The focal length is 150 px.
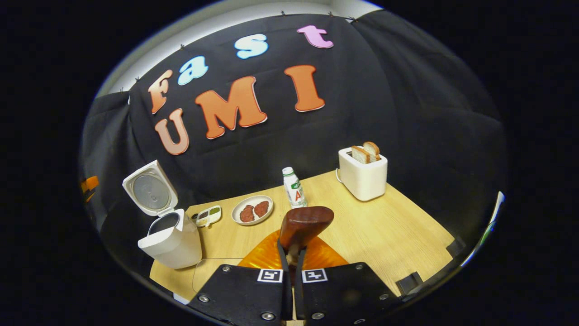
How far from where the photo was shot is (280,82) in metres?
0.65

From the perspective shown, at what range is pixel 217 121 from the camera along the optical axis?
703 mm

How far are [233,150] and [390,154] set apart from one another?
1.01 meters

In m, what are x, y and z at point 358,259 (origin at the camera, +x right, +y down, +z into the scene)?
(0.176, 0.266, 0.267)

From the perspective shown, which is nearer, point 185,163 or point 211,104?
point 211,104

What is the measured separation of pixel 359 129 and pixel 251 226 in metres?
0.80

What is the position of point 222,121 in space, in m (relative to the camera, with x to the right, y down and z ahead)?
(-0.364, -0.280, 0.705)

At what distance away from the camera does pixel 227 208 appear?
0.69 metres

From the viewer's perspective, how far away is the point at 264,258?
8.5 centimetres

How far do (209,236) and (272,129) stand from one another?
2.178ft

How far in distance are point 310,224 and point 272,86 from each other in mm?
776

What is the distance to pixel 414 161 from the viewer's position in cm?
68.7

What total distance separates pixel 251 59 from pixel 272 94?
0.29 meters

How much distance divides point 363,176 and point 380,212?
0.506 feet

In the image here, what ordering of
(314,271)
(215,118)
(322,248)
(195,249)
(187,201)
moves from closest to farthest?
(314,271) < (322,248) < (195,249) < (215,118) < (187,201)

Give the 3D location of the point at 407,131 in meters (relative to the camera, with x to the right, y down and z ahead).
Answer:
(0.739, -0.247, 0.666)

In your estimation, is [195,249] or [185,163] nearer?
[195,249]

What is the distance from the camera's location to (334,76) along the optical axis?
25.19 inches

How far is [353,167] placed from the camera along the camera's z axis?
1.608 feet

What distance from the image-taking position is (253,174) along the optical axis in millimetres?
837

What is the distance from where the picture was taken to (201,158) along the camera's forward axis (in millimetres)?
781

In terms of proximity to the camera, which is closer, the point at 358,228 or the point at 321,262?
the point at 321,262

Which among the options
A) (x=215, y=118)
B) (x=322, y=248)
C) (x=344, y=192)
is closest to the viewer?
(x=322, y=248)
